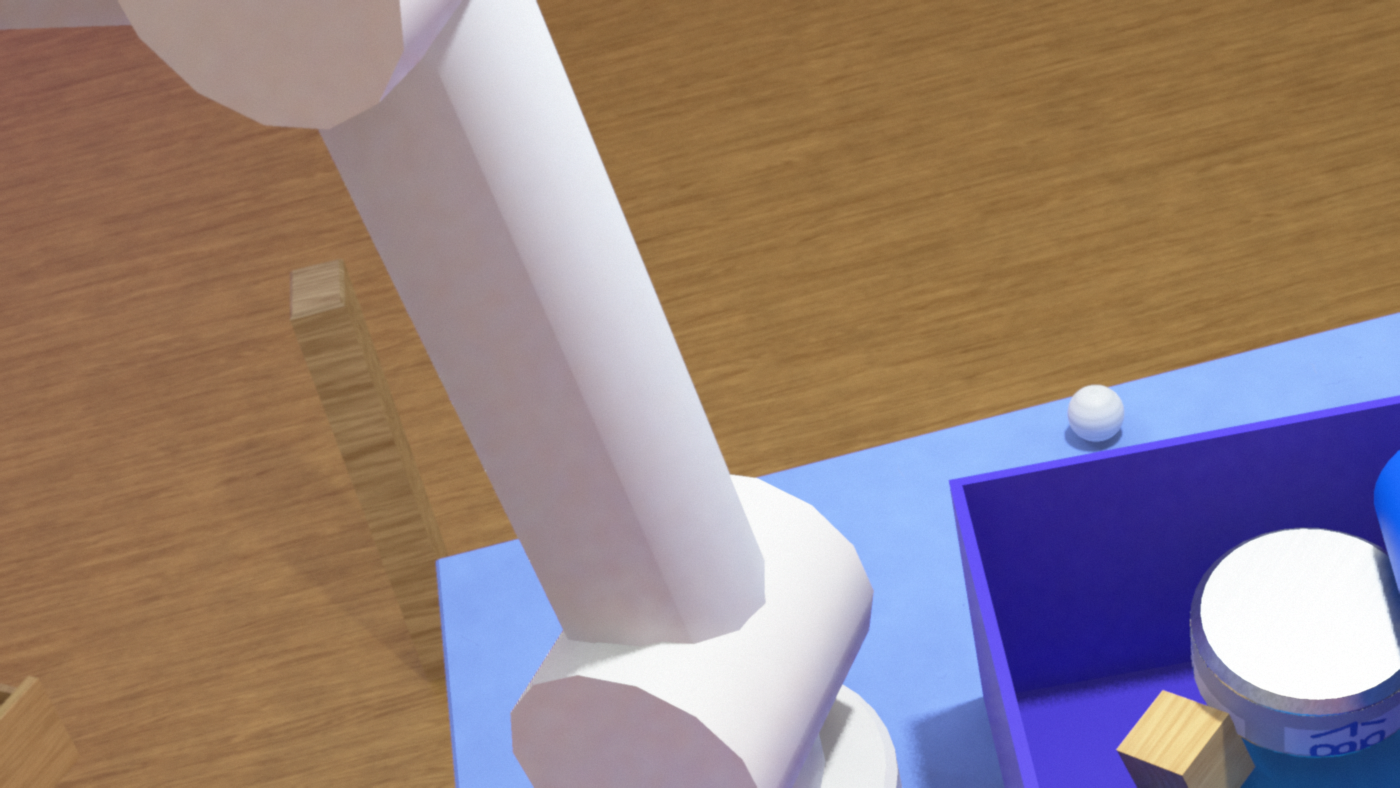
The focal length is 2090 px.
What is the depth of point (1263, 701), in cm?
73.9
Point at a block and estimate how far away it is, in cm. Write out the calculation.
Location: (1185, 747)
Opposite edges: (1125, 739), (1240, 739)
Span in pixels = 1240 - 1125 = 115 px
Real span ≈ 4.1 cm
Depth = focal length · real span / span in pixels = 2090 · 4.1 / 115 = 74.5 cm
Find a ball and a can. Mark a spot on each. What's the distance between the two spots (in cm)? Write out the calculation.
Ball: at (1095, 413), depth ≈ 97.7 cm
Can: at (1301, 642), depth ≈ 75.0 cm
Offset across the image ≈ 8.6 cm
Depth offset = 97.7 - 75.0 = 22.7 cm
Straight-line distance = √(offset across the image² + depth offset²) = √(8.6² + 22.7²) = 24.3 cm
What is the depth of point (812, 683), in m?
0.76
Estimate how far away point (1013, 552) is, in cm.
82.6
